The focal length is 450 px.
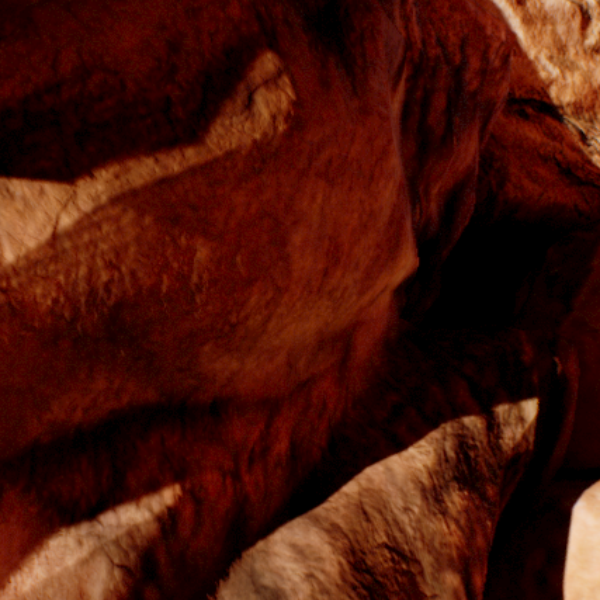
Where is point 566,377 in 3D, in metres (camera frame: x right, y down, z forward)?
(2.52, 0.74, 4.54)

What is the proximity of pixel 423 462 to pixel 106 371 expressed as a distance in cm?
231

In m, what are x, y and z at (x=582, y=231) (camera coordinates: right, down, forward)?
(4.91, -1.21, 8.38)

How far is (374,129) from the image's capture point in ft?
9.79

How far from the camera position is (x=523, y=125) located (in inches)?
376

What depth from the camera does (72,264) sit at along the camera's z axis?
2.05m

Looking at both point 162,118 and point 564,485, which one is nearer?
point 162,118

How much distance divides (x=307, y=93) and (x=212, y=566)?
2.59 metres

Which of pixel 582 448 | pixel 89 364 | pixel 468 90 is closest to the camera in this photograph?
pixel 89 364

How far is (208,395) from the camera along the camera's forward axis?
8.82 ft

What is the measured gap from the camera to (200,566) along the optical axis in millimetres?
2244

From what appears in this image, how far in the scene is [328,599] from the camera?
2.20m

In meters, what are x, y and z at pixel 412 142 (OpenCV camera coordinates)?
(1.13, -1.61, 4.72)

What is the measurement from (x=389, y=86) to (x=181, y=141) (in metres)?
2.14

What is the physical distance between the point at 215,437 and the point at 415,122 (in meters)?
3.76

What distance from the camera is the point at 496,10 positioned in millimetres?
9642

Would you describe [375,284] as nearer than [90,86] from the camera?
No

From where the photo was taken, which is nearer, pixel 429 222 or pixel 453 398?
pixel 453 398

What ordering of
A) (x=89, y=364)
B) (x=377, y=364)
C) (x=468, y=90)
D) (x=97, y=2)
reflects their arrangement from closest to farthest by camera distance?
(x=89, y=364)
(x=97, y=2)
(x=377, y=364)
(x=468, y=90)

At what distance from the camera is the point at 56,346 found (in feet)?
6.59

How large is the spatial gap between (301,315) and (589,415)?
4602mm

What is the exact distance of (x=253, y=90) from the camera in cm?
238

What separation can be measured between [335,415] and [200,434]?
129 cm
